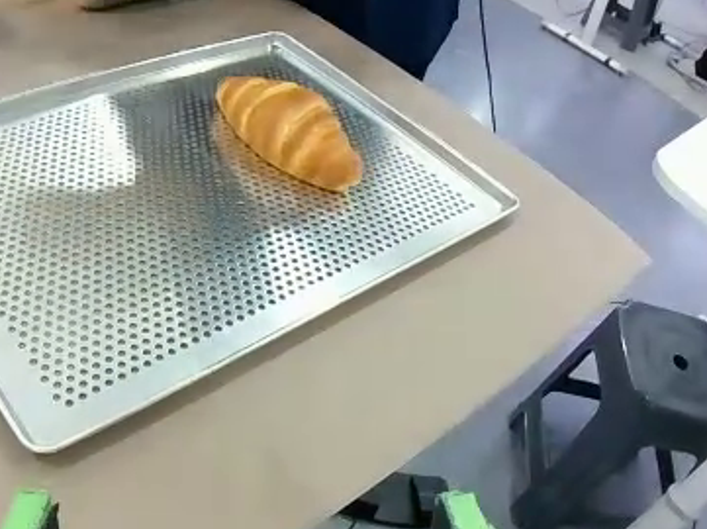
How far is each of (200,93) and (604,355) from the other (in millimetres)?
931

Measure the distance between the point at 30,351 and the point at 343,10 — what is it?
57.9 cm

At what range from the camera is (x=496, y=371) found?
0.436 metres

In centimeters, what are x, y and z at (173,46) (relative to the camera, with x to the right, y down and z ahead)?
(-16.7, -21.1, 64.1)

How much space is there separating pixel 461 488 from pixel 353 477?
1.112 m

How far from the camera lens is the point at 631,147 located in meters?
2.685

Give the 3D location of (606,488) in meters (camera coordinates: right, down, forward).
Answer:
(0.561, 0.472, 1.425)

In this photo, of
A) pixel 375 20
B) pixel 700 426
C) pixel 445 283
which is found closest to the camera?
pixel 445 283

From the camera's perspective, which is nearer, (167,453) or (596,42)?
(167,453)

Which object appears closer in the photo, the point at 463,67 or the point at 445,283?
the point at 445,283

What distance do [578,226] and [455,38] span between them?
8.600 ft

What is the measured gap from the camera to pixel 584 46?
3.288 metres

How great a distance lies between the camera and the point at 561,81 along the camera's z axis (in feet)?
9.734

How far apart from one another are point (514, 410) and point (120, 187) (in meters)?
1.285

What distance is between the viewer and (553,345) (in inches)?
18.38

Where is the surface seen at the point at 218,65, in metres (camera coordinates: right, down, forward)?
(-0.120, -0.183, 0.624)

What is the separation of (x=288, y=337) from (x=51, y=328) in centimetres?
13.8

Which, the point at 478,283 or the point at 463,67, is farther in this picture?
the point at 463,67

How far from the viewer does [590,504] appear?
1.386 m

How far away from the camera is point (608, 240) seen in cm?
56.9

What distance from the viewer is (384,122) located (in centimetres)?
61.1

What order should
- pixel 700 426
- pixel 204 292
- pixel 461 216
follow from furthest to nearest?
pixel 700 426 > pixel 461 216 > pixel 204 292

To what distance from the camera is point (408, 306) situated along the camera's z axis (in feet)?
1.501
